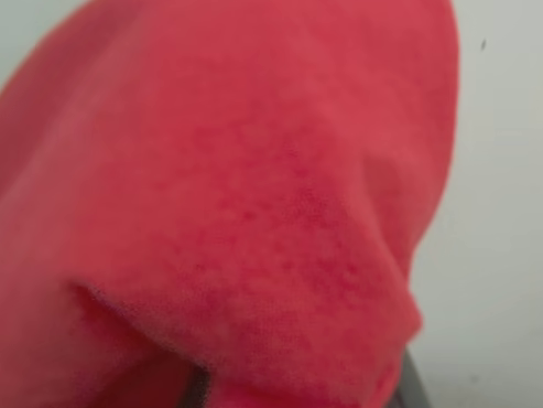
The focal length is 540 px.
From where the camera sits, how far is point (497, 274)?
536mm

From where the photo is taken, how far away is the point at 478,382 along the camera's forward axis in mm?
593

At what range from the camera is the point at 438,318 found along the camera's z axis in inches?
22.84

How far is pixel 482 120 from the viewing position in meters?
0.49

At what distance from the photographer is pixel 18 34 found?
0.65 m

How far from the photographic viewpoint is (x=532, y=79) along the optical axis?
45.9cm

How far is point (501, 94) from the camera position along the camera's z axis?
1.552ft

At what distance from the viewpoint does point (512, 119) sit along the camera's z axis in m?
0.48
